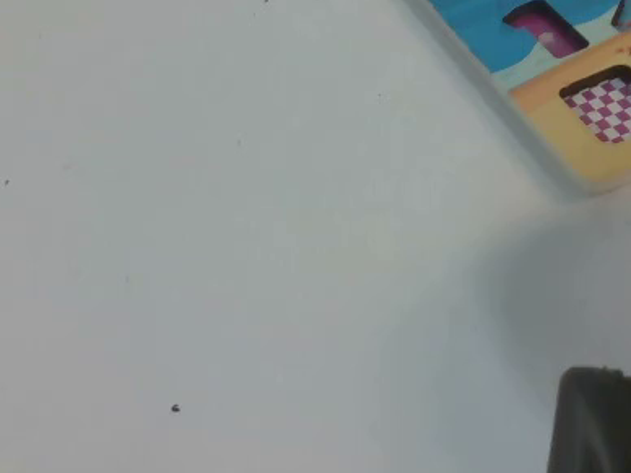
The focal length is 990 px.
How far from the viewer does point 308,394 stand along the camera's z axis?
10.87 inches

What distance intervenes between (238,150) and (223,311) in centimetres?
8.0

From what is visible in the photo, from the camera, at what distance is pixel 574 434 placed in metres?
0.110

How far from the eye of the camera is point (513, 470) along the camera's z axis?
9.60 inches

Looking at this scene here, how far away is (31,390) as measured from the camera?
306 mm

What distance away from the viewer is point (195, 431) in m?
0.277

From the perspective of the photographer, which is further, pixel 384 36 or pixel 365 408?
pixel 384 36

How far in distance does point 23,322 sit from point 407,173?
13.8cm

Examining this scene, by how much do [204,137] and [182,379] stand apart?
0.118m

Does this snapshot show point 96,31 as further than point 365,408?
Yes

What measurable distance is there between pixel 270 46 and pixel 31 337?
162 millimetres

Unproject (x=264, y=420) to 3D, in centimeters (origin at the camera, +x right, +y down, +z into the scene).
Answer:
(-1.4, 5.1, 27.4)

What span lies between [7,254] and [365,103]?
143 mm

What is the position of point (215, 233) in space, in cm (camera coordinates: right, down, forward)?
(-3.4, -0.1, 33.6)

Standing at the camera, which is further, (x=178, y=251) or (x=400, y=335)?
(x=178, y=251)

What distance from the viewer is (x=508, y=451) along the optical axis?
0.248 m

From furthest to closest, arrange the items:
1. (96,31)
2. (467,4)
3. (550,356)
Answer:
1. (96,31)
2. (467,4)
3. (550,356)

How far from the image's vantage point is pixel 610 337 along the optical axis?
0.867ft

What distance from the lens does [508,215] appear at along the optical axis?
306 mm

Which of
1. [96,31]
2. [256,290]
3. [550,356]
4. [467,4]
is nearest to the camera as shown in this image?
[550,356]

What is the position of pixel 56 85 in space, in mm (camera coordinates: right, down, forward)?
(-116, -68, 437)

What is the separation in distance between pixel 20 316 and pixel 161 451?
88 mm

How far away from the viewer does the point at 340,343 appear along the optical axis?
0.286 meters
